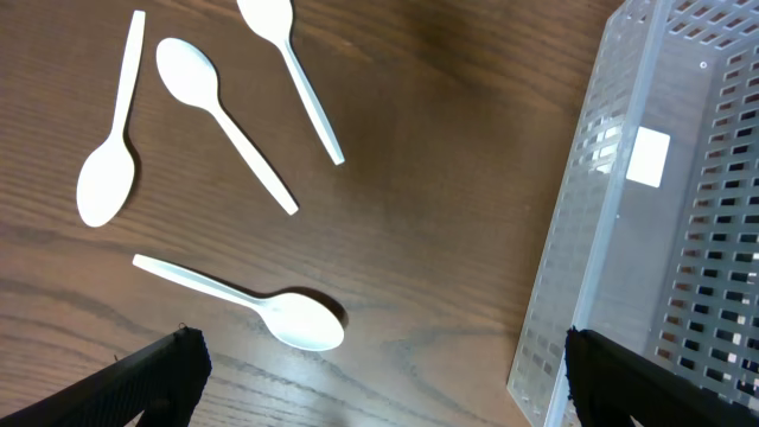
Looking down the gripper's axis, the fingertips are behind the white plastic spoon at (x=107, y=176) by 19.4 cm.
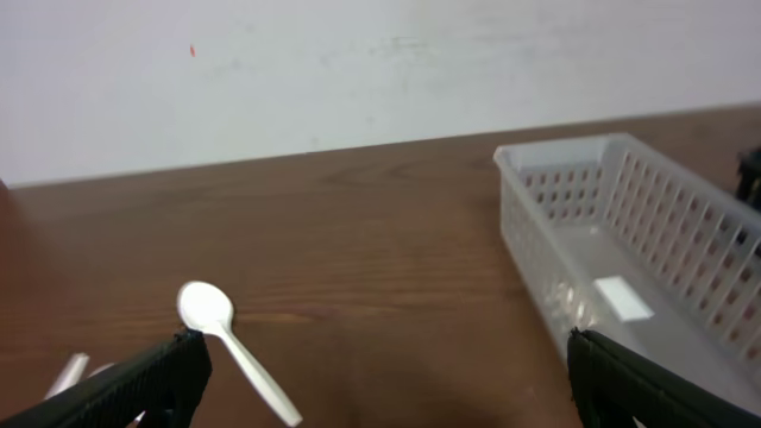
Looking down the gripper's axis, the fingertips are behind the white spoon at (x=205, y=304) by 18.7 cm.
